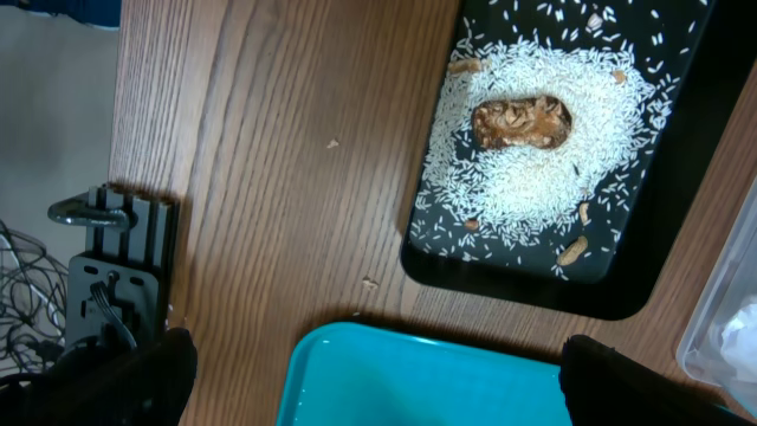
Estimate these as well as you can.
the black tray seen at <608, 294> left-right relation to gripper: right
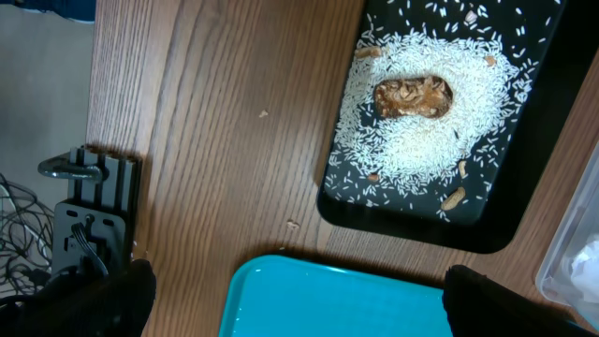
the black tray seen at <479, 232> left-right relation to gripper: right
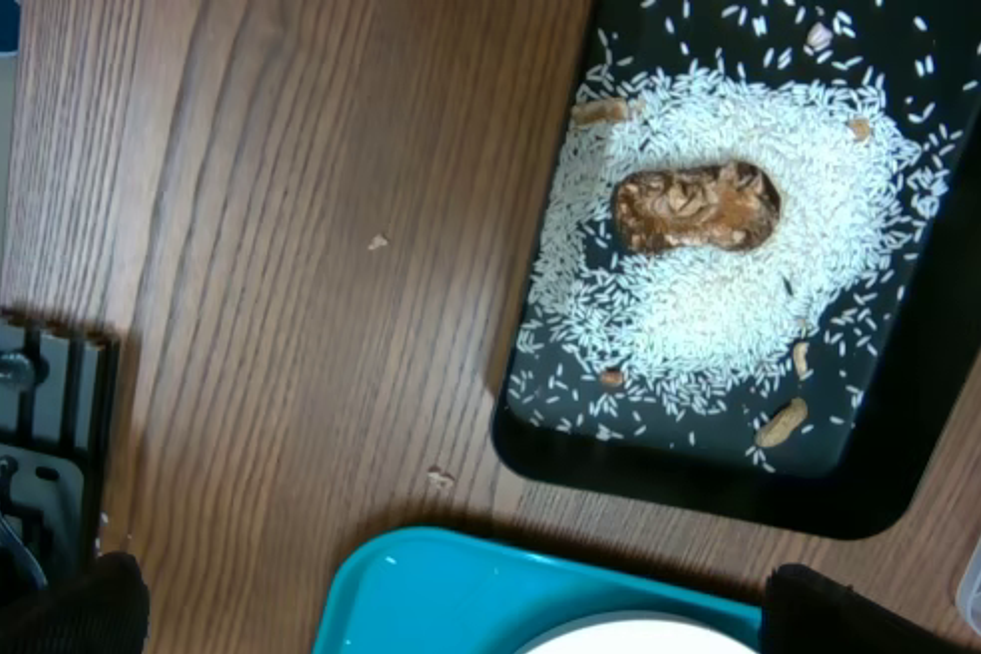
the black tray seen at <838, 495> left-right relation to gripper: right
